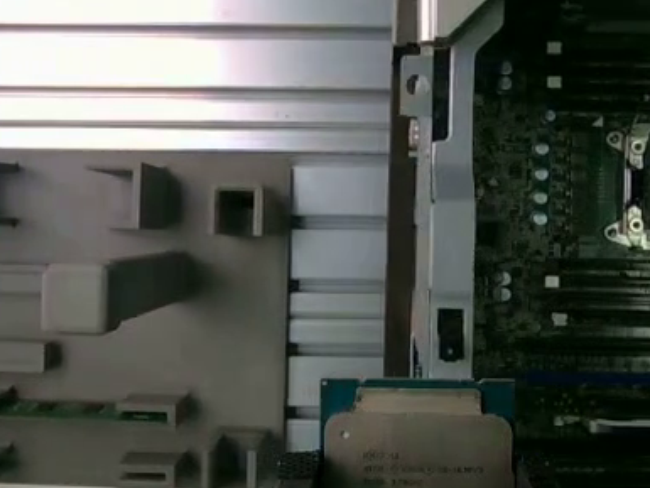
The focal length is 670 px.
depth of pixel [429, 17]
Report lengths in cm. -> About 25.3cm.
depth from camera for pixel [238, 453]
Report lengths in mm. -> Approximately 407mm.
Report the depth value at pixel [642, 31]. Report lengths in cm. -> The depth is 37.5cm.
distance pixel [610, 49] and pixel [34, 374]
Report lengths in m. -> I get 0.404m.
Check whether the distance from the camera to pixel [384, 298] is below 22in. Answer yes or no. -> yes
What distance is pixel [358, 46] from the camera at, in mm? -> Approximately 417mm.
